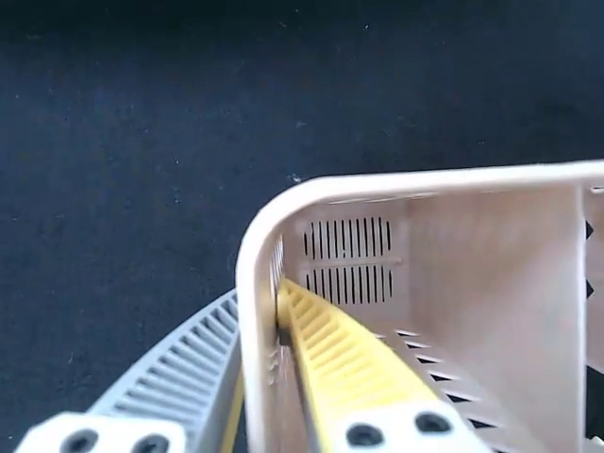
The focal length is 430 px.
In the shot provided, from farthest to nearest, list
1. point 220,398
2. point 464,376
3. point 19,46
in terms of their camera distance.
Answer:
point 19,46 → point 464,376 → point 220,398

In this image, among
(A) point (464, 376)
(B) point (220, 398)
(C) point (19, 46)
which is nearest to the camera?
(B) point (220, 398)

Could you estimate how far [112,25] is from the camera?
7.67 inches

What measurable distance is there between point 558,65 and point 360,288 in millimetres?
140

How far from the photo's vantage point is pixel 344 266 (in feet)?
0.647

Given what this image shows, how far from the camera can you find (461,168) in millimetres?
202

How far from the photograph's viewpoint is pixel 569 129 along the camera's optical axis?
0.203 metres

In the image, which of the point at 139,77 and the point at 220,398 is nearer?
the point at 220,398

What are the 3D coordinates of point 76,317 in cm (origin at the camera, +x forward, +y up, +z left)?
(20.0, -4.5, 10.0)

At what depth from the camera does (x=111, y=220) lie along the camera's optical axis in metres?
0.198

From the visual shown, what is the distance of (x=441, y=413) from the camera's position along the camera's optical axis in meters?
0.076

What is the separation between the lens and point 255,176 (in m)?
0.199

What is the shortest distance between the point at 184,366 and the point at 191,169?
0.122 metres

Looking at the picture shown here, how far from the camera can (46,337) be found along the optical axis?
0.655ft

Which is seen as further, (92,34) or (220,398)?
(92,34)

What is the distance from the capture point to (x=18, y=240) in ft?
0.647

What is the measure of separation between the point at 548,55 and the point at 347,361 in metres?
0.188

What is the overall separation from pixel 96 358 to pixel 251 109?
0.447 feet

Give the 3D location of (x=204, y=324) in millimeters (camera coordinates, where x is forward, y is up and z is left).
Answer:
(108, -26, 22)

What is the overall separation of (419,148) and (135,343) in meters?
0.161

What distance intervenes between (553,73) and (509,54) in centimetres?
2.3

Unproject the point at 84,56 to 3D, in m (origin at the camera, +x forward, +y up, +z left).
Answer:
(0.195, 0.074, 0.094)

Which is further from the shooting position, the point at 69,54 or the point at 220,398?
the point at 69,54
